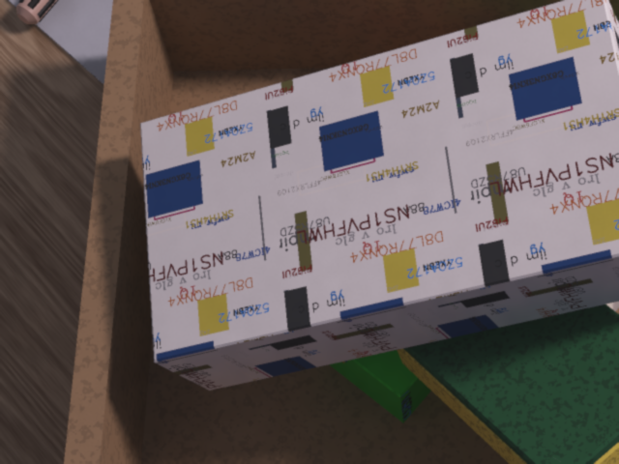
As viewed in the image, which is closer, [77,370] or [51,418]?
[77,370]

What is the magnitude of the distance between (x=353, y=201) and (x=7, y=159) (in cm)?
23.6

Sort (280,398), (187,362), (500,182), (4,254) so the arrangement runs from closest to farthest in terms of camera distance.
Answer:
(500,182) → (187,362) → (280,398) → (4,254)

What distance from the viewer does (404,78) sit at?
21.24 inches

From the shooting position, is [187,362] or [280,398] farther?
[280,398]

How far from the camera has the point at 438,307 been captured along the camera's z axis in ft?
1.694

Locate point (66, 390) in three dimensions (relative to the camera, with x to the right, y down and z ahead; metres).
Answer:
(-0.109, 0.071, 0.645)

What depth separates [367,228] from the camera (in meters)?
0.525

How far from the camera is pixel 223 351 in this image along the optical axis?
1.767ft

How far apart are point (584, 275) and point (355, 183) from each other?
92 mm

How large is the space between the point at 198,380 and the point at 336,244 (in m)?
0.087

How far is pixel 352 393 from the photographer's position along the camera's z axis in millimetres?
626

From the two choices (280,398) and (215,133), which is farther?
(280,398)

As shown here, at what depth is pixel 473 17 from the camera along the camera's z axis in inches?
25.79

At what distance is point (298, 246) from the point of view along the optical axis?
1.751ft

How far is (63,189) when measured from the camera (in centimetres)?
68.9

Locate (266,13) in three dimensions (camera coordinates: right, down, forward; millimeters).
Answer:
(-20, -100, 657)

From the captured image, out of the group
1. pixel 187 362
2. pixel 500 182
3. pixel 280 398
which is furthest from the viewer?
pixel 280 398

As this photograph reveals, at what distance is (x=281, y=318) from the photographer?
1.728ft

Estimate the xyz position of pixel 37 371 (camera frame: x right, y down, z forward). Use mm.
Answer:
(-123, 63, 650)

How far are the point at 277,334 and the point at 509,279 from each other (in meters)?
0.089

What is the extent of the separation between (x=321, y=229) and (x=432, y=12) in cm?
16.4

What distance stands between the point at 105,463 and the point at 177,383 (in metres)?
0.084
